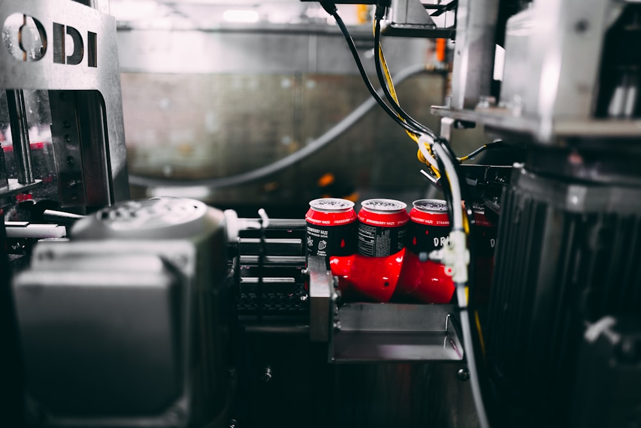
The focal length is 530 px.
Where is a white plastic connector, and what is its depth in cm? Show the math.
Position in the image: (454, 256)
Endpoints: (452, 231), (456, 282)
Span in pixels = √((456 - 452)² + (282 - 231)²) = 51 px
Real span ≈ 5.3 cm
Depth = focal length × real span / span in pixels = 530 × 5.3 / 51 = 55.1 cm
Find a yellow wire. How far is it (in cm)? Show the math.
Position in the image: (395, 99)
Endpoints: (374, 22), (436, 177)
Span in pixels = √((436 - 374)² + (177 - 22)²) = 167 px
Real span ≈ 22.0 cm
Depth = focal length × real span / span in pixels = 530 × 22.0 / 167 = 69.8 cm
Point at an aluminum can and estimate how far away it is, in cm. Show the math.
Position in the image: (425, 241)
Endpoints: (423, 301), (429, 199)
Span in pixels = √((429 - 423)² + (301 - 199)²) = 102 px
Real span ≈ 13.2 cm
Depth = focal length × real span / span in pixels = 530 × 13.2 / 102 = 68.6 cm
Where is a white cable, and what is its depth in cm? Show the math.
Position in the image: (452, 186)
Endpoints: (440, 144), (461, 230)
Span in pixels = √((461 - 440)² + (230 - 144)²) = 89 px
Real span ≈ 9.4 cm
Depth = focal length × real span / span in pixels = 530 × 9.4 / 89 = 56.0 cm
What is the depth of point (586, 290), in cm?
47.6
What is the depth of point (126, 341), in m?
0.450
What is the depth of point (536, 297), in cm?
49.9
